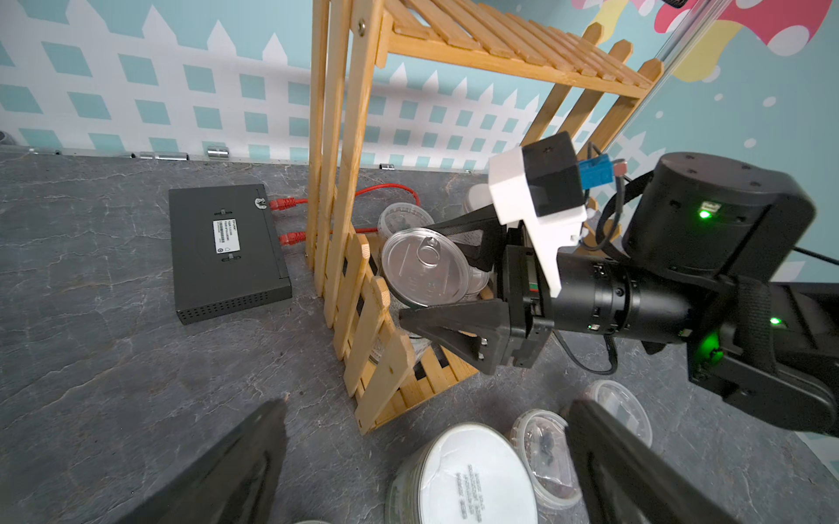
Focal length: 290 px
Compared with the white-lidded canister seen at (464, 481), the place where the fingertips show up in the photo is higher.
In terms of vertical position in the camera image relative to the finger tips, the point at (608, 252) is further up.
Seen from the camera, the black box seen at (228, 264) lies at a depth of 0.306 m.
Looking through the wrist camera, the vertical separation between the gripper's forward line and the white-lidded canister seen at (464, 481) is 0.122 m down.
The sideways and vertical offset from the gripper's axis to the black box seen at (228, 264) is 0.204 m left and 0.060 m down.
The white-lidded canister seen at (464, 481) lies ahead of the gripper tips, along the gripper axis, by 0.045 m.
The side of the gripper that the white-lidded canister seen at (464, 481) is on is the right.
